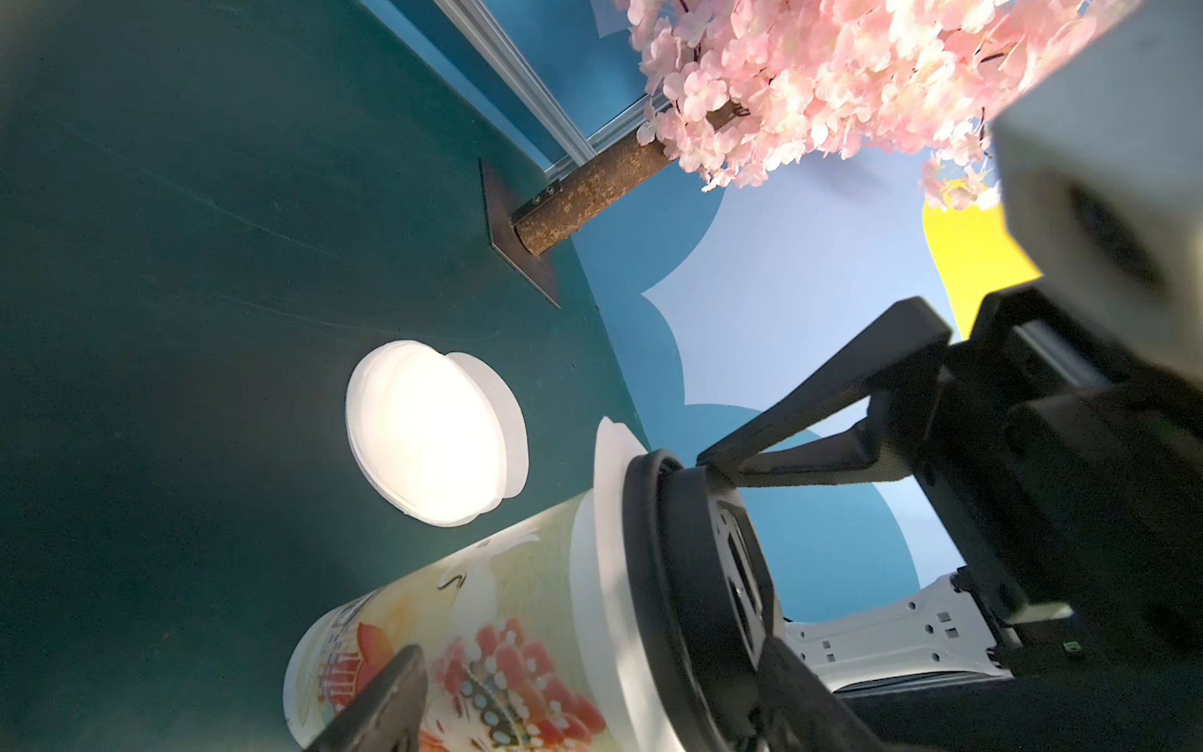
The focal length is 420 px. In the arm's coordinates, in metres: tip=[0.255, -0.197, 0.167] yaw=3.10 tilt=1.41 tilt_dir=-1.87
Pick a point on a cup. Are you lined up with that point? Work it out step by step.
Cup: pixel (468, 618)
Where the gripper would land if lowered straight down: (594, 639)
Error right in the image: about 0.002 m
Error up in the image: about 0.013 m
Image right, in the arm's axes = (cos(yaw), sin(yaw)) = (cos(3.10), sin(3.10)) = (-0.999, 0.042)
Image up, in the arm's axes = (-sin(yaw), cos(yaw)) = (-0.042, -0.999)
Move = error right * image right + error up * image up = 0.002 * (-0.999, 0.042) + 0.013 * (-0.042, -0.999) = (-0.003, -0.013) m
New position = tip + move = (0.255, -0.197) + (-0.003, -0.013) = (0.252, -0.210) m
Distance to move = sqrt((-0.003)^2 + (-0.013)^2) = 0.013 m
Lined up (within 0.02 m)? 0.013 < 0.02, so yes
